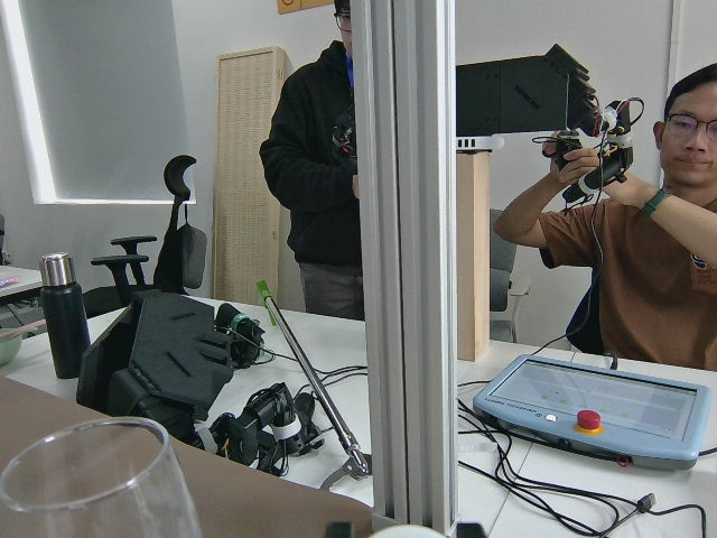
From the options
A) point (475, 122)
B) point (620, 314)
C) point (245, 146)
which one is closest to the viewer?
point (475, 122)

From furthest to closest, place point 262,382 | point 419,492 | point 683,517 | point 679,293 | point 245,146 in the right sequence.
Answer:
1. point 245,146
2. point 679,293
3. point 262,382
4. point 683,517
5. point 419,492

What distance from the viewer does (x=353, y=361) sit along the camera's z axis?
1.04 m

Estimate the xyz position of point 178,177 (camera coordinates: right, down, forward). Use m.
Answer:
(-0.912, -0.452, 2.608)

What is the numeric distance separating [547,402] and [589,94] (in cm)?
49.7

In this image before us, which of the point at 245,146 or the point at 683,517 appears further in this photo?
the point at 245,146

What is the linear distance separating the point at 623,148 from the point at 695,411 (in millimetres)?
466

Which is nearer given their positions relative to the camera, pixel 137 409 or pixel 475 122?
pixel 137 409

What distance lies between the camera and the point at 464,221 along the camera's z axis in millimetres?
963

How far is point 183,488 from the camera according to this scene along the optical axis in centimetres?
22.1

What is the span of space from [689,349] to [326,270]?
0.89 metres

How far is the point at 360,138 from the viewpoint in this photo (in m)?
0.35

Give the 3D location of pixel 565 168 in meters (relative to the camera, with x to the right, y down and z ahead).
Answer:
(0.411, -0.198, 1.037)

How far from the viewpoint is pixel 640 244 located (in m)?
1.20

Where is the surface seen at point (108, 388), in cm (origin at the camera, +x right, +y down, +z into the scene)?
(-36.2, 17.4, 74.5)

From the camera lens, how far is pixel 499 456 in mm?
709

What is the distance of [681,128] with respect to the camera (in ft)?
3.70

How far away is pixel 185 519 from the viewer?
21.7cm

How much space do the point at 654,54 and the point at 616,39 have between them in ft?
0.47

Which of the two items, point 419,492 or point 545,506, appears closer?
point 419,492

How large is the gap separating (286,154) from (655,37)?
142.8 centimetres

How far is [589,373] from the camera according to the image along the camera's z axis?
876mm

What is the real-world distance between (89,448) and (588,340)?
132.0cm
